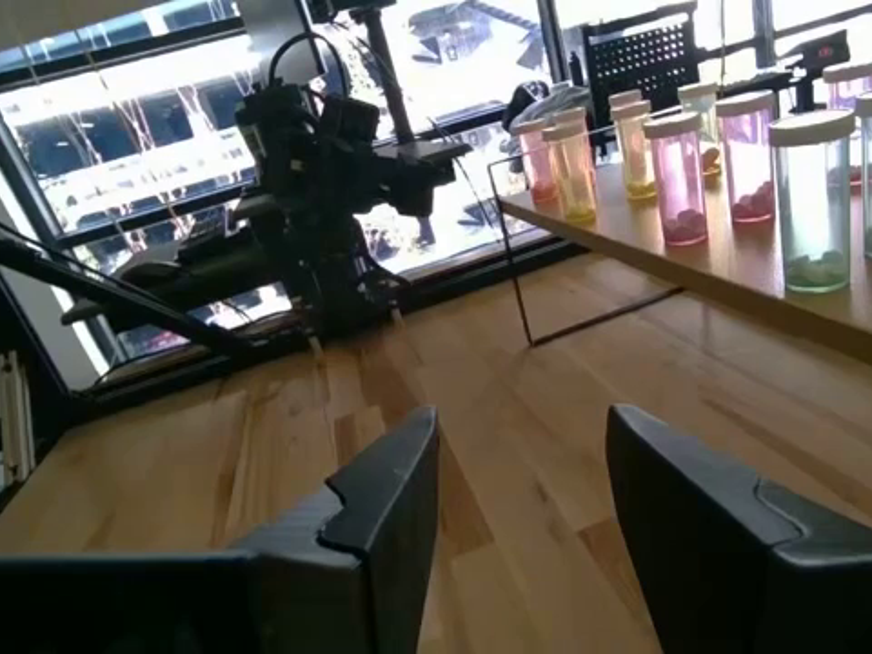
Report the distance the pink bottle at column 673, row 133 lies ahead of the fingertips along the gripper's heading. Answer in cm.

19.8

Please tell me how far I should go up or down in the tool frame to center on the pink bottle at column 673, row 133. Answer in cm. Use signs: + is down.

-4.4

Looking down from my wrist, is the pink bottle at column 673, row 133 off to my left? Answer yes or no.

no

